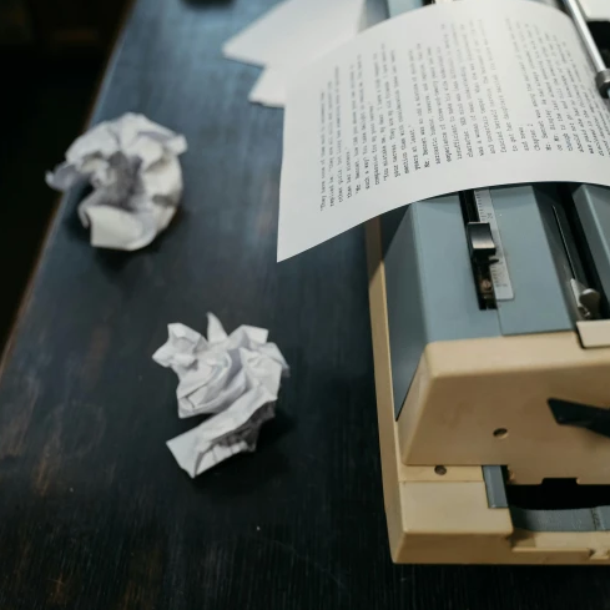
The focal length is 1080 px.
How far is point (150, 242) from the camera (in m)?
0.907
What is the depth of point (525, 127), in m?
0.706
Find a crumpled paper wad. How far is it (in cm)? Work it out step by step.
Location: (221, 389)
Edges: (210, 467), (241, 326)
Size in pixels = sqrt((241 - 210)^2 + (467 - 326)^2) = 144 px
Physical size: about 10.5 cm
Depth = focal length * physical size / size in pixels = 1080 * 10.5 / 144 = 78.8 cm
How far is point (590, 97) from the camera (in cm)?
73.9
